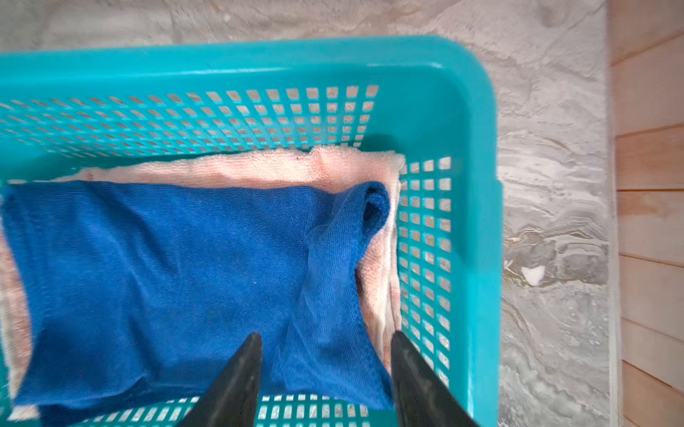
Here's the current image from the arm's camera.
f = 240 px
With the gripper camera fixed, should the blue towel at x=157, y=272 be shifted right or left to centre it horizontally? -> right
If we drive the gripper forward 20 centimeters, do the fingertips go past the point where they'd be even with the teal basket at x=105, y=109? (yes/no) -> yes
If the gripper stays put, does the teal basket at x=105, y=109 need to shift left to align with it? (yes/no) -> no
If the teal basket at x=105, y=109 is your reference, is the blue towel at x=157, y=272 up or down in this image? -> down
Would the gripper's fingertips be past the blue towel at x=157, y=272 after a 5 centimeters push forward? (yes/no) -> no
